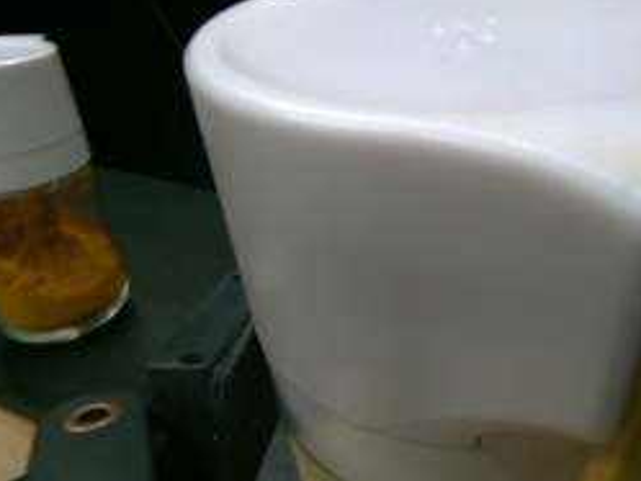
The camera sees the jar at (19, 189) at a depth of 24.1 cm.
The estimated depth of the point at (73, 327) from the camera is 27.1 cm.
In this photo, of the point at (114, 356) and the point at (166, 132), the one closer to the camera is the point at (114, 356).
